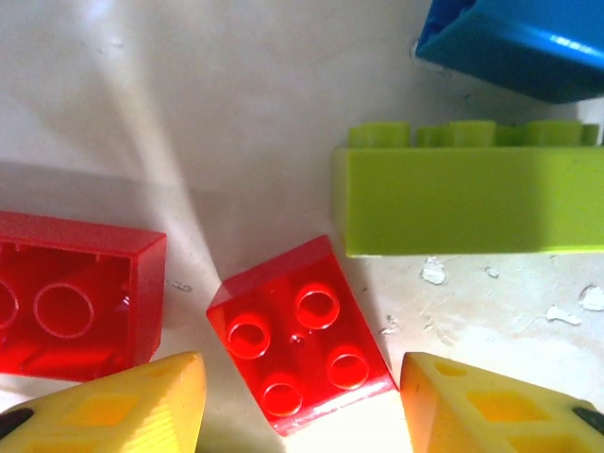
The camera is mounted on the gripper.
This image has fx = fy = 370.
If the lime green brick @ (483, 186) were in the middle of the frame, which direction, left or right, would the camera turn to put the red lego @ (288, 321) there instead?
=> left
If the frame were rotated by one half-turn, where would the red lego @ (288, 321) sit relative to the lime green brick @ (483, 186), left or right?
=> right
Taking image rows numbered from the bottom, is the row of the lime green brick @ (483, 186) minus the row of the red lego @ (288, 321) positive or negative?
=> positive
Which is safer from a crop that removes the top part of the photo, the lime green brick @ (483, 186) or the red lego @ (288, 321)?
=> the red lego
